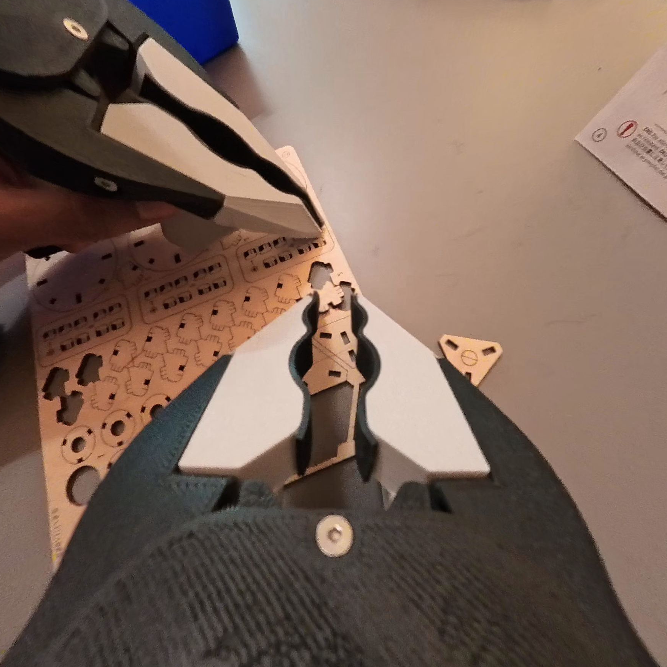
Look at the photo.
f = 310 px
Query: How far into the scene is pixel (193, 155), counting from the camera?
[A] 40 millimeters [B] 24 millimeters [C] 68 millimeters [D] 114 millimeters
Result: D
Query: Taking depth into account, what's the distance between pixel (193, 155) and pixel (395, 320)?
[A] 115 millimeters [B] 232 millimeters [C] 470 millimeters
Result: A
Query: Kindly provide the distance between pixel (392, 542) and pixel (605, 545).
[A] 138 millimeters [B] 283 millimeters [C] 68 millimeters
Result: A
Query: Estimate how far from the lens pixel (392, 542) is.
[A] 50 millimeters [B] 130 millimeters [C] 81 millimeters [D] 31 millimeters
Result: A
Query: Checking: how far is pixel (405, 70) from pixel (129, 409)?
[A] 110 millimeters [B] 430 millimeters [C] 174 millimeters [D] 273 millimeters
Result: D
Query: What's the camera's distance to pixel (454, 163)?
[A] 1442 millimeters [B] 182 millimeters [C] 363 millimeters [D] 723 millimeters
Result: B
